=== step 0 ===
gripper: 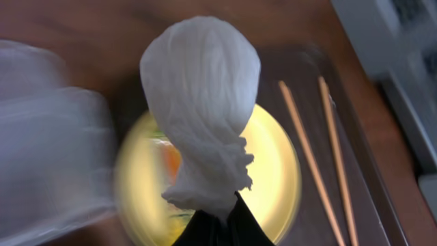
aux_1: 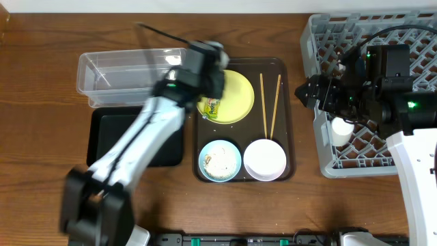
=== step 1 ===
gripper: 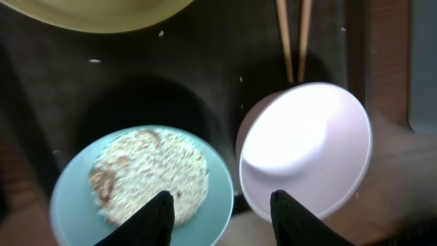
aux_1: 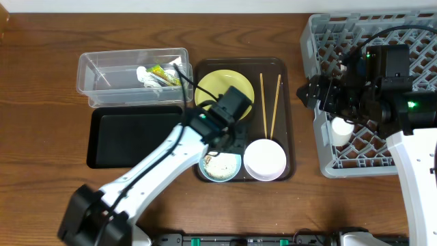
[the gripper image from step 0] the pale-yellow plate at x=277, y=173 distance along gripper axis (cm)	13.8
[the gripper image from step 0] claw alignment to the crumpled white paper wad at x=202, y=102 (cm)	left: 0.6 / up: 4.1
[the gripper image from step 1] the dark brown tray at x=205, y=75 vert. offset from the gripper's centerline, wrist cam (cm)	up: 2.7
